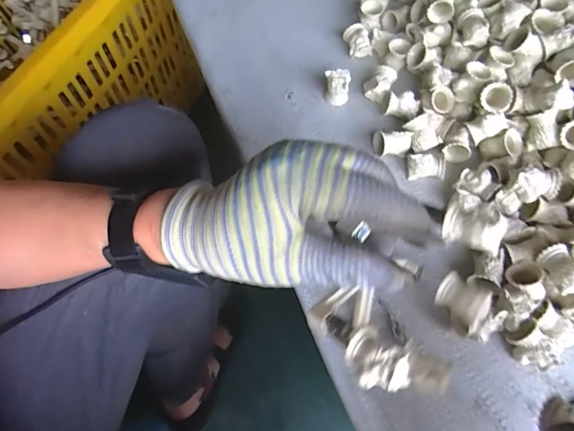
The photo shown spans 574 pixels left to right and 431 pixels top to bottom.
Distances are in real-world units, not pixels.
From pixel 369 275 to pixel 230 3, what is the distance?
416 millimetres

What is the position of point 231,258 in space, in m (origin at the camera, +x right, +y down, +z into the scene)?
(-0.032, 0.025, 0.230)

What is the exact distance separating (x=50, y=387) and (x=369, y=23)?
475 mm

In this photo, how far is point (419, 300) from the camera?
1.016ft

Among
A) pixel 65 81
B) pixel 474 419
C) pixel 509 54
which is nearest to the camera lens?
pixel 474 419

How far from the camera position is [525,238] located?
1.031 feet

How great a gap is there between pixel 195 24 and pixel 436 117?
30.0cm

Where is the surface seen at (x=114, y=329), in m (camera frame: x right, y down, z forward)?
(-0.158, 0.105, 0.365)

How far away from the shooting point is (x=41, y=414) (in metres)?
0.36

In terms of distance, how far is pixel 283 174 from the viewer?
0.21 meters

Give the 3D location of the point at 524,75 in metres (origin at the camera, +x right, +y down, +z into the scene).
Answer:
(0.210, -0.123, 0.351)

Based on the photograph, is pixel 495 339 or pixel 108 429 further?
pixel 108 429

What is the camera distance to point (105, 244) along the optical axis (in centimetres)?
27.4

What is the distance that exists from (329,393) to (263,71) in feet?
1.61

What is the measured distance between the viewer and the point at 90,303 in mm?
348

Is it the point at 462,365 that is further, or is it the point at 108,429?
the point at 108,429

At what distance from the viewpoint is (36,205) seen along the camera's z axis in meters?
0.28

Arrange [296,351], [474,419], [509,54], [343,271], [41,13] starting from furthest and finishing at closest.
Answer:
1. [41,13]
2. [296,351]
3. [509,54]
4. [474,419]
5. [343,271]

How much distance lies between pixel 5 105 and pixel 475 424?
1.789 ft

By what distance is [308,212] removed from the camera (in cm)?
21.1

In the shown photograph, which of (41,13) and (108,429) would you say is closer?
(108,429)

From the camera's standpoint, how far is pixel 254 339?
674 mm

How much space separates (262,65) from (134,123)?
155 mm
